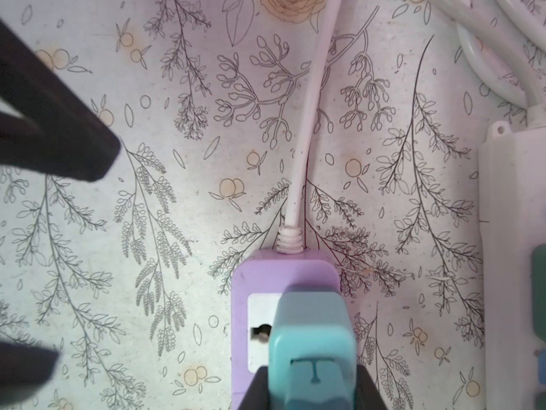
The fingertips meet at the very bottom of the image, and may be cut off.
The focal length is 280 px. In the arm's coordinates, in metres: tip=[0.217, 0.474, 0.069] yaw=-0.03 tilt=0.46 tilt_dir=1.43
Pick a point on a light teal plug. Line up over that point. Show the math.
Light teal plug: pixel (313, 339)
Going straight down, the gripper lands at: (314, 386)
Offset right in the picture ≈ -0.002 m
Offset up in the picture ≈ 0.021 m
Picture right, in the arm's axes = (cos(yaw), sin(yaw)) = (cos(-0.03), sin(-0.03)) = (1.000, -0.030)
Picture up, in the arm's axes = (-sin(yaw), cos(yaw)) = (0.030, 1.000)
Move = offset right * picture right + offset up * picture up = -0.002 * (1.000, -0.030) + 0.021 * (0.030, 1.000) = (-0.001, 0.021) m
New position = tip + move = (0.217, 0.474) + (-0.001, 0.021) = (0.216, 0.495) m
Length of the move = sqrt((-0.001)^2 + 0.021^2) = 0.021 m
Already lined up (within 0.02 m)? 0.021 >= 0.02, so no
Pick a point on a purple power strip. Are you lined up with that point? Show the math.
Purple power strip: pixel (271, 272)
Going straight down, the gripper lands at: (314, 386)
Offset right in the picture ≈ -0.018 m
Offset up in the picture ≈ 0.031 m
Picture right, in the arm's axes = (cos(yaw), sin(yaw)) = (cos(-0.03), sin(-0.03)) = (1.000, -0.030)
Picture up, in the arm's axes = (-sin(yaw), cos(yaw)) = (0.030, 1.000)
Move = offset right * picture right + offset up * picture up = -0.018 * (1.000, -0.030) + 0.031 * (0.030, 1.000) = (-0.017, 0.032) m
New position = tip + move = (0.217, 0.474) + (-0.017, 0.032) = (0.200, 0.506) m
Length of the move = sqrt((-0.017)^2 + 0.032^2) = 0.036 m
Lined up (within 0.02 m)? 0.036 >= 0.02, so no
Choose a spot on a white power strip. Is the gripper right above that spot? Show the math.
White power strip: pixel (538, 165)
Going straight down, the gripper lands at: (314, 386)
Offset right in the picture ≈ 0.102 m
Offset up in the picture ≈ 0.078 m
Picture right, in the arm's axes = (cos(yaw), sin(yaw)) = (cos(-0.03), sin(-0.03)) = (1.000, -0.030)
Picture up, in the arm's axes = (-sin(yaw), cos(yaw)) = (0.030, 1.000)
Move = offset right * picture right + offset up * picture up = 0.102 * (1.000, -0.030) + 0.078 * (0.030, 1.000) = (0.104, 0.075) m
New position = tip + move = (0.217, 0.474) + (0.104, 0.075) = (0.321, 0.549) m
Length of the move = sqrt(0.104^2 + 0.075^2) = 0.128 m
Lined up (within 0.02 m)? 0.128 >= 0.02, so no
